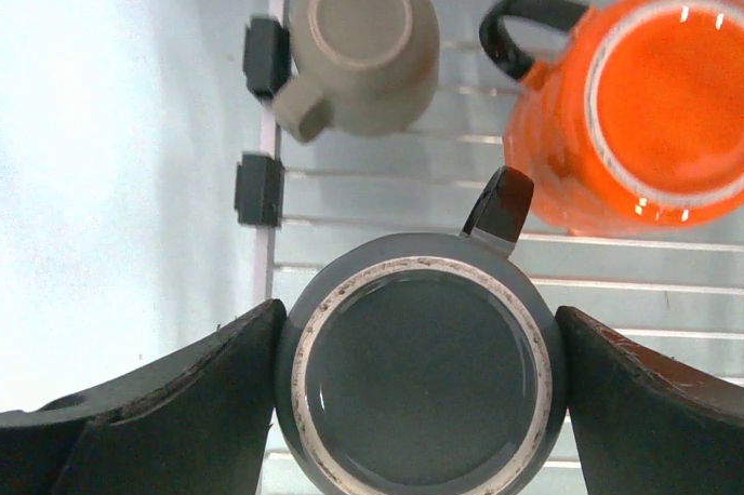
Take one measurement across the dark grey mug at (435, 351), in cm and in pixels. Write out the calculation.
Real span ≈ 7.8 cm
Opposite edges: (274, 382), (558, 329)
Apparent span = √((558 − 274)² + (382 − 329)²) = 289 px
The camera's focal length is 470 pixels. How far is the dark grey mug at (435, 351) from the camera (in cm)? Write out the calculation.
Distance from the camera = focal length × real span / apparent span = 470 × 7.8 / 289 = 12.7 cm
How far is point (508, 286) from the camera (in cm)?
12.7
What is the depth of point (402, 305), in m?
0.126
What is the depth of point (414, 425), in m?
0.125
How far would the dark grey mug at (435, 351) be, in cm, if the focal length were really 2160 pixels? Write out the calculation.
Distance from the camera = focal length × real span / apparent span = 2160 × 7.8 / 289 = 58.3 cm
